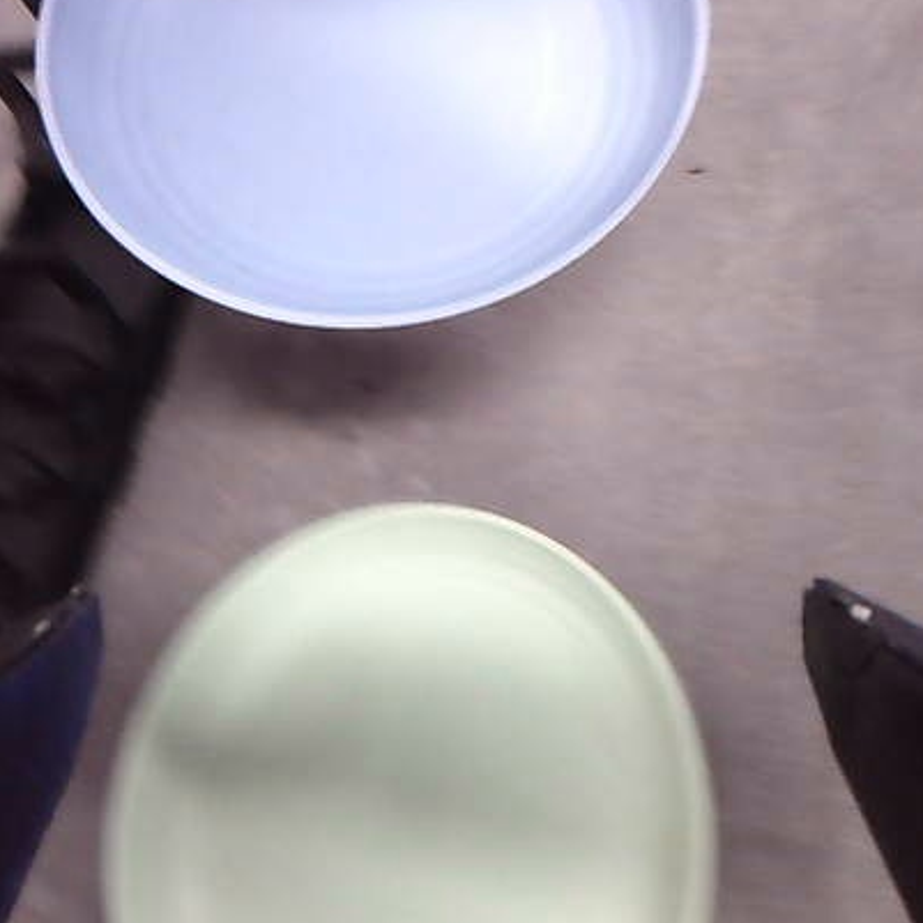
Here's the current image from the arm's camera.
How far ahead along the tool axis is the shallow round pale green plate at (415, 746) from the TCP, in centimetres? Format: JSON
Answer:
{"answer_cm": 17.6}
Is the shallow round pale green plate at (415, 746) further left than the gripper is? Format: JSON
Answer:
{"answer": true}
